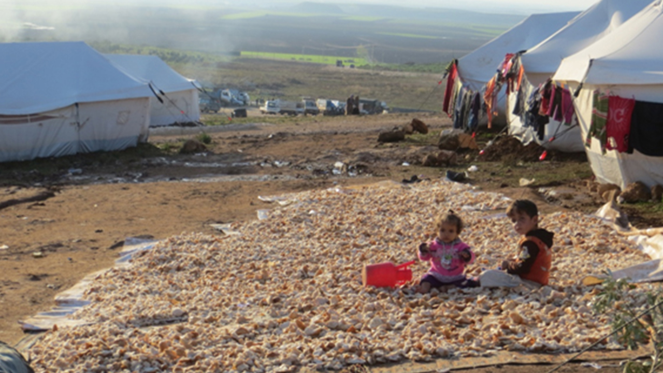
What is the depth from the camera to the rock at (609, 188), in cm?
1130.5
